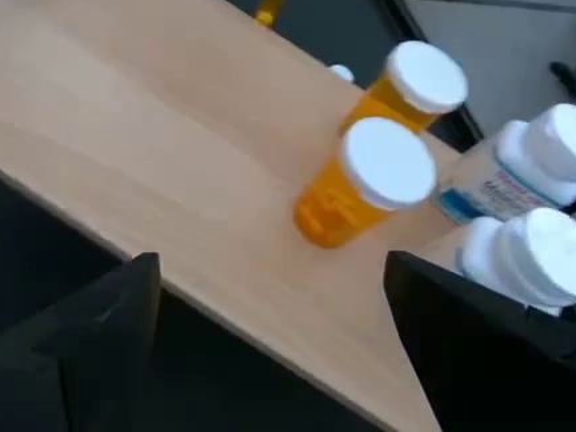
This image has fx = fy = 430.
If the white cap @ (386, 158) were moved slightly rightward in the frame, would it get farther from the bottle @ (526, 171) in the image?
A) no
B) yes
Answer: A
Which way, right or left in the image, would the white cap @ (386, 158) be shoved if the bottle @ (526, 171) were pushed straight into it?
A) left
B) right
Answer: A
